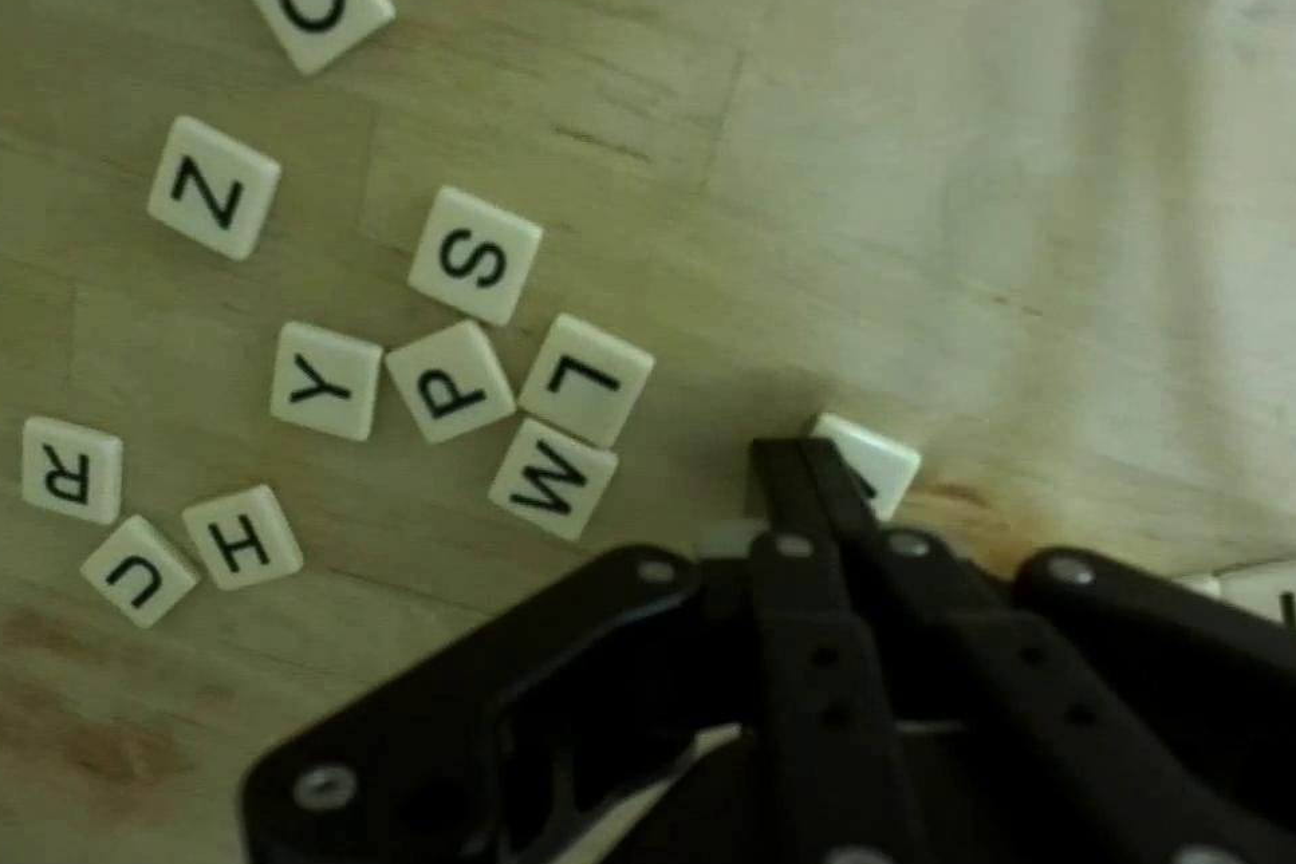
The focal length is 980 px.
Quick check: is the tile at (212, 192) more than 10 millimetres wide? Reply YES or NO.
YES
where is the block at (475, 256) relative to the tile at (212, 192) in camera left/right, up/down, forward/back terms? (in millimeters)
46 millimetres right, then 12 millimetres down, then 3 millimetres back
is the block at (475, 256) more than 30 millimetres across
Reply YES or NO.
NO
